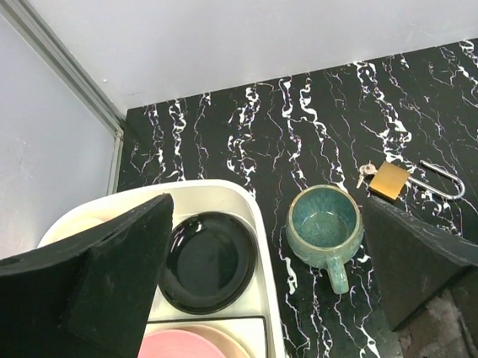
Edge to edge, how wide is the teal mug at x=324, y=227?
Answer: 9.8 cm.
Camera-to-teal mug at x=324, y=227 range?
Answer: 49.7 cm.
